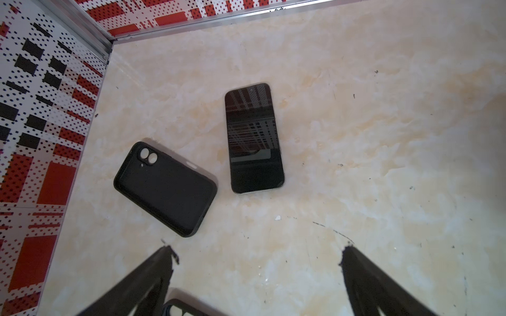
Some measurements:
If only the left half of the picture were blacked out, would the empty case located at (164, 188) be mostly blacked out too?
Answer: Yes.
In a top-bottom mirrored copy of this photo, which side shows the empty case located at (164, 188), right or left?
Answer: Left.
